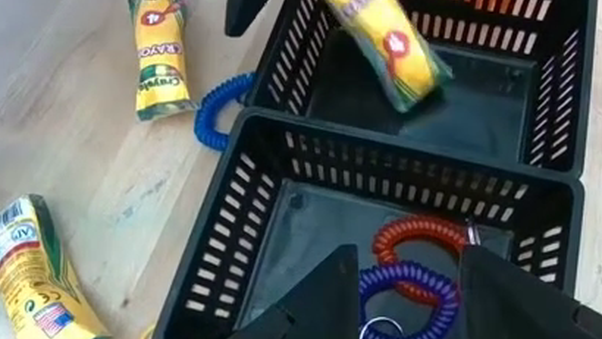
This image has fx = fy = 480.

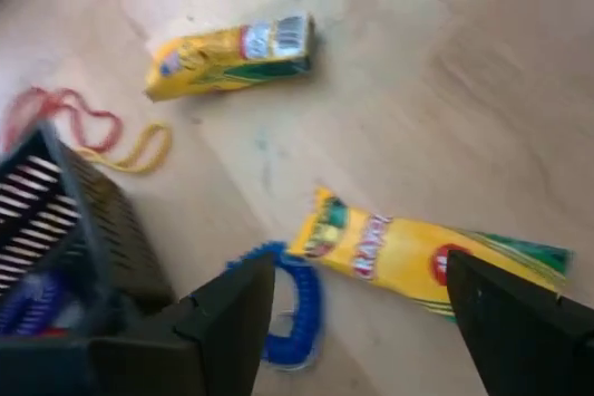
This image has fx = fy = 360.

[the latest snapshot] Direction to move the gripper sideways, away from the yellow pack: left.
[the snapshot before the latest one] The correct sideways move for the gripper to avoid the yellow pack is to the right.
